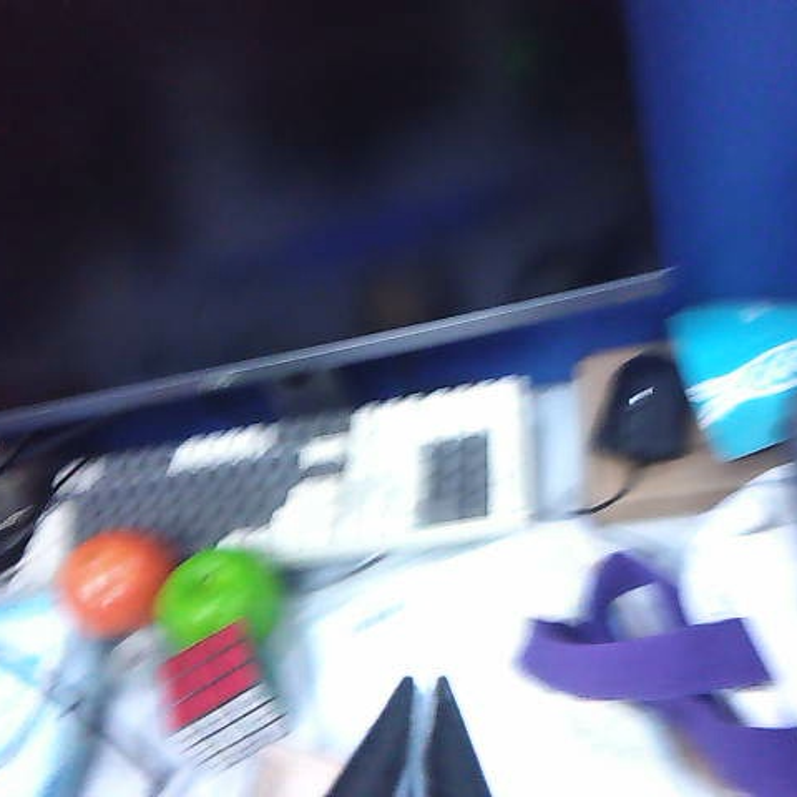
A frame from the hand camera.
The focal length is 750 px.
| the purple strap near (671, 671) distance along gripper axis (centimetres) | 19 |
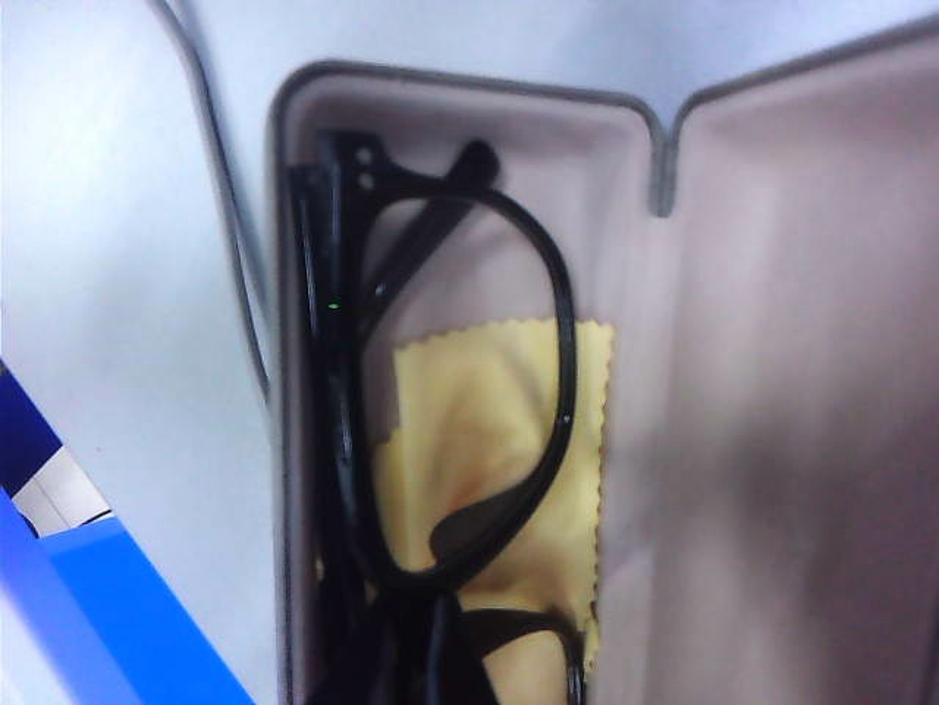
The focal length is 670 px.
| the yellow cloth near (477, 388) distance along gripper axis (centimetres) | 3 |
